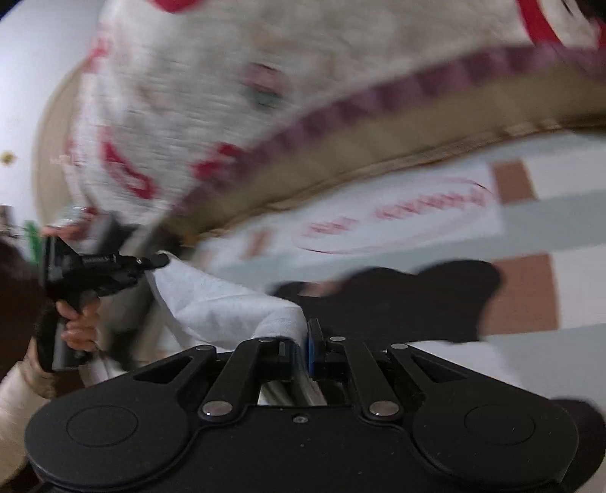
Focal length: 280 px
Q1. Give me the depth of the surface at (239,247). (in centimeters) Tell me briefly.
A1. It's 55.5 cm away.

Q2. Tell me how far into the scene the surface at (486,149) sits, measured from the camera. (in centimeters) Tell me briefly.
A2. It's about 27.5 cm away.

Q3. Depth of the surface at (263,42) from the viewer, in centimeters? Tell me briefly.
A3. It's roughly 26.8 cm from the lens.

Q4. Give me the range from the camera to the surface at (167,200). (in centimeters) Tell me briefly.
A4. Estimated at 64.8 cm.

